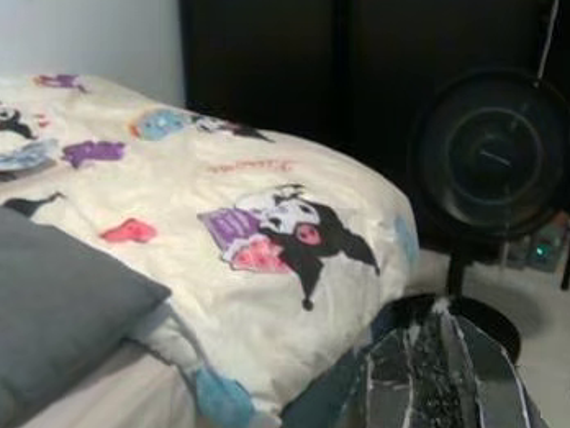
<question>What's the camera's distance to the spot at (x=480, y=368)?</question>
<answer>Maybe 8.6 cm.</answer>
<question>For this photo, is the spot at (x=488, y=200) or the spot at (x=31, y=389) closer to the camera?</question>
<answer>That would be the spot at (x=31, y=389).</answer>
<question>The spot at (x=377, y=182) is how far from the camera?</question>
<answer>Roughly 113.3 cm.</answer>
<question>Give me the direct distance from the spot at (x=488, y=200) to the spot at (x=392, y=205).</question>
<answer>That's roughly 25.2 cm.</answer>
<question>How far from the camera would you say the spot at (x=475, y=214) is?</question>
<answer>123.5 cm, roughly.</answer>
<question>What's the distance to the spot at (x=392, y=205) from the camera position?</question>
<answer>About 110.0 cm from the camera.</answer>
